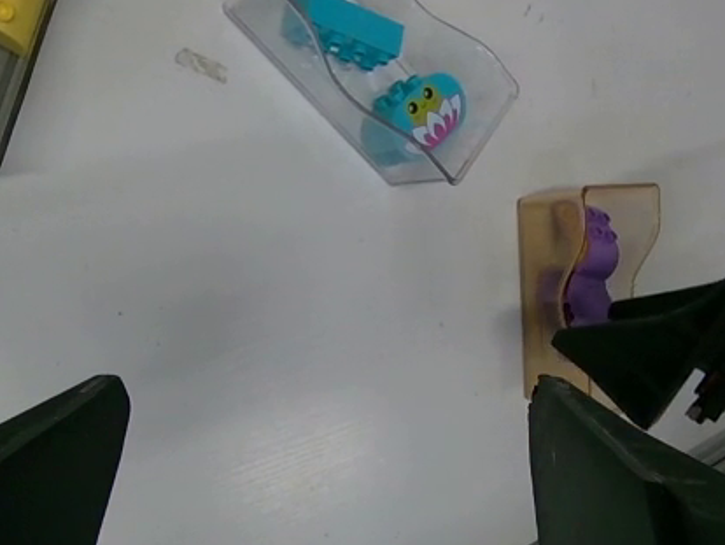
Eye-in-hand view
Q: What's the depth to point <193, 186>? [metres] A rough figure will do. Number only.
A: 0.39
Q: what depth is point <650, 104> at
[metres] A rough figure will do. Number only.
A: 0.60
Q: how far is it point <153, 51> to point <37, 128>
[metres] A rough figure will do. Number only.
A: 0.08
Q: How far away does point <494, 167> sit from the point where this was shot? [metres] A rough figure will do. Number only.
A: 0.51
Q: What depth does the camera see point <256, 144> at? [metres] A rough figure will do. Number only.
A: 0.41
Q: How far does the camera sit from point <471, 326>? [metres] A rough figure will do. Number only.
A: 0.50
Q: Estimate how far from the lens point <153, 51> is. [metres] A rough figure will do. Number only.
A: 0.37
